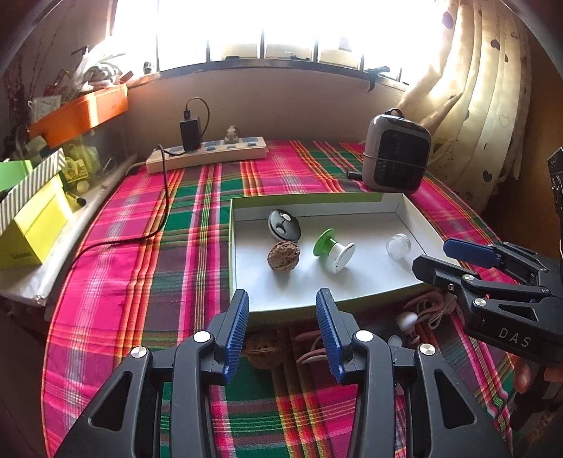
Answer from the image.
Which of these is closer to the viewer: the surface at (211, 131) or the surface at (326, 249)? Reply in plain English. When the surface at (211, 131) and the surface at (326, 249) are compared by distance to the camera, the closer is the surface at (326, 249).
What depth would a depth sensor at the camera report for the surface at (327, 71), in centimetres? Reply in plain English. The camera is separated from the surface at (327, 71) by 43.5 cm.
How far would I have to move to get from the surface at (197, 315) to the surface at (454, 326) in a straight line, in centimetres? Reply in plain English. From the surface at (197, 315) to the surface at (454, 326) it is 26.3 cm.
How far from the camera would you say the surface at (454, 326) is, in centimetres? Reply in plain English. Seen from the camera, the surface at (454, 326) lies at a depth of 16.4 cm.
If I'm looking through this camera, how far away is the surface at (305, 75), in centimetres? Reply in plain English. The range from the camera to the surface at (305, 75) is 43.9 cm.
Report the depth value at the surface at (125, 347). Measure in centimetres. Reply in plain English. The camera's distance to the surface at (125, 347) comes out to 14.0 cm.
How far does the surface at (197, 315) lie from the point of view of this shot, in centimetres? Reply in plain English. The z-distance from the camera to the surface at (197, 315) is 17.4 cm.
